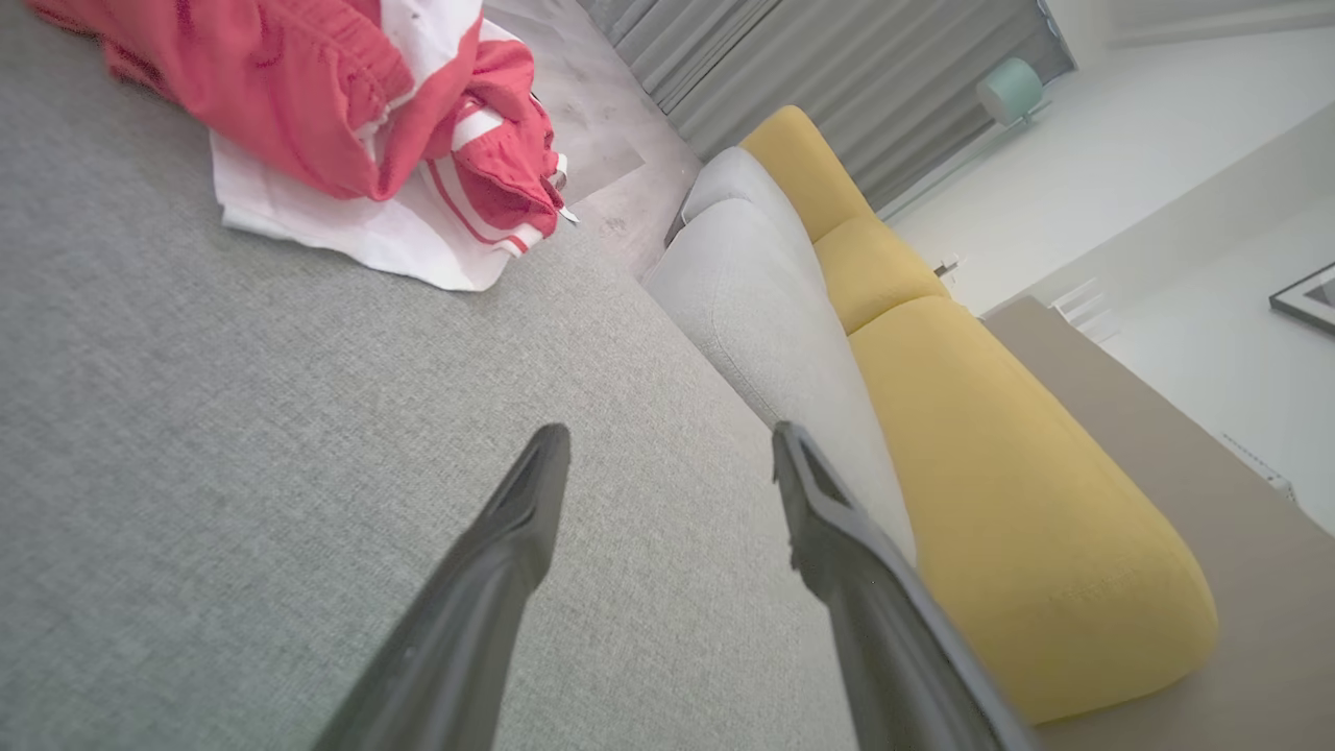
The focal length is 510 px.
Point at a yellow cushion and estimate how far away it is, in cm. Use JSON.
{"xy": [1059, 570], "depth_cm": 72.4}
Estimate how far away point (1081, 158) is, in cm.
213.0
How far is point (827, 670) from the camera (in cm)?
29.0
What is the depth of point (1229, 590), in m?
0.799
